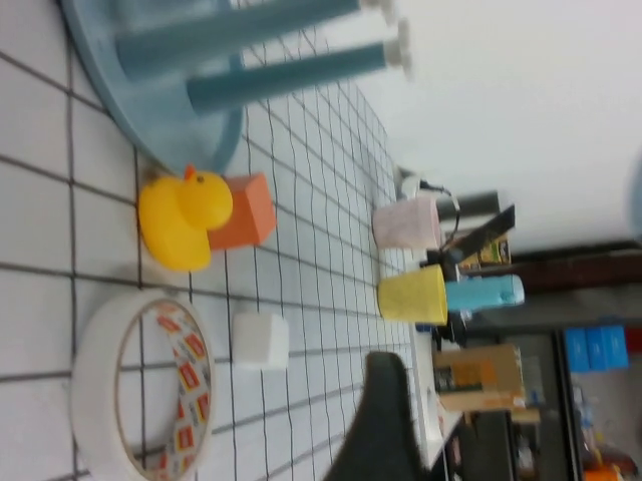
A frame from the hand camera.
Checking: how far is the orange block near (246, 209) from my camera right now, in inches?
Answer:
14.3 in.
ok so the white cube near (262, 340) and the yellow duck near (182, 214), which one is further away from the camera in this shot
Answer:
The white cube.
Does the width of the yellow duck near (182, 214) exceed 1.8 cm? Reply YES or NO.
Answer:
YES.
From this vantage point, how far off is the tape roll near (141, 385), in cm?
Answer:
29.9 cm.
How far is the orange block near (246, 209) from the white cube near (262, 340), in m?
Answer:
0.087 m.
